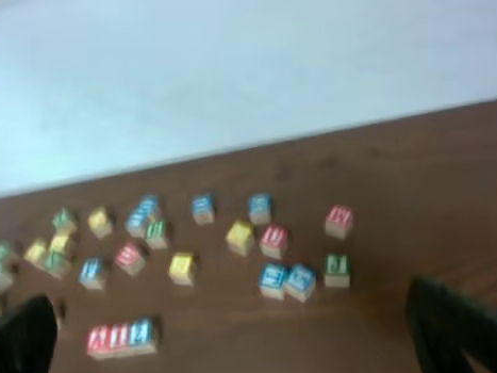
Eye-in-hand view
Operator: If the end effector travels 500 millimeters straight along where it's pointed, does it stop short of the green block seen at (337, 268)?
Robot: No
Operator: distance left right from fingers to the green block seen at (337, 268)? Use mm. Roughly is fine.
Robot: 150 right
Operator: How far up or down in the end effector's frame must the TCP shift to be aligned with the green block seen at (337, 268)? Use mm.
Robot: 206 down
